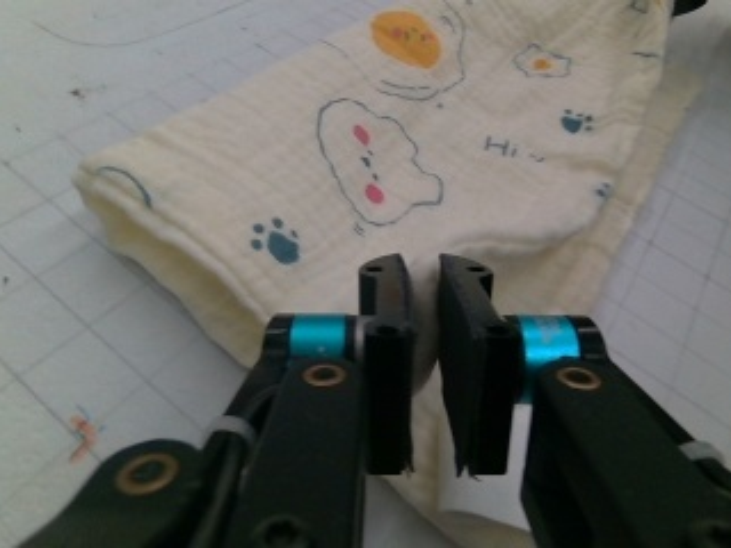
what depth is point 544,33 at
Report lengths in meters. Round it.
0.27

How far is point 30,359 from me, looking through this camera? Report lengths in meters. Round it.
0.13

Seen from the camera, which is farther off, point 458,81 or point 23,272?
point 458,81

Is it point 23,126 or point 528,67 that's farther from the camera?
point 528,67

